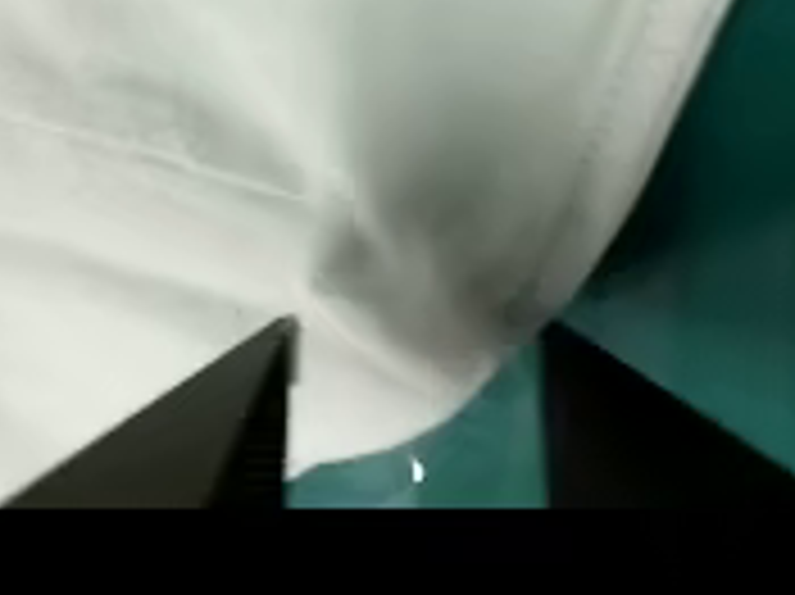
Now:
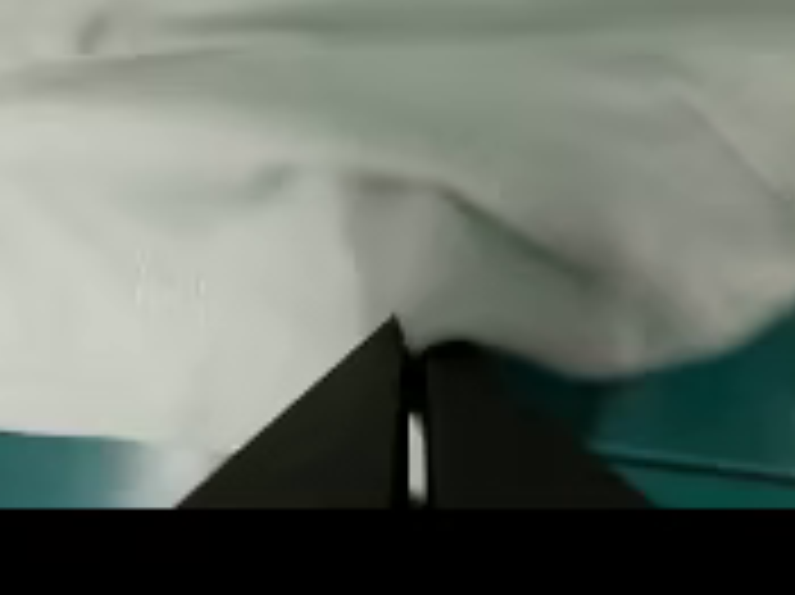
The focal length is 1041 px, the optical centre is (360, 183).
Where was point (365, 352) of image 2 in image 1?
on the gripper
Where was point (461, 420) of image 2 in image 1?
on the gripper
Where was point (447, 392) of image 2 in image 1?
on the gripper
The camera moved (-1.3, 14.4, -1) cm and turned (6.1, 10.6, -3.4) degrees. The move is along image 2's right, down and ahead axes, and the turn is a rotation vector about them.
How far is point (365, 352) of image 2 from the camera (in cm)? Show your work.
Same point in image 1: it moves with the camera, so can't triangulate
Depth by eye ≈ 15.0 cm
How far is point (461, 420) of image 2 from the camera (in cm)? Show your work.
Same point in image 1: it moves with the camera, so can't triangulate
Depth by eye ≈ 12.6 cm
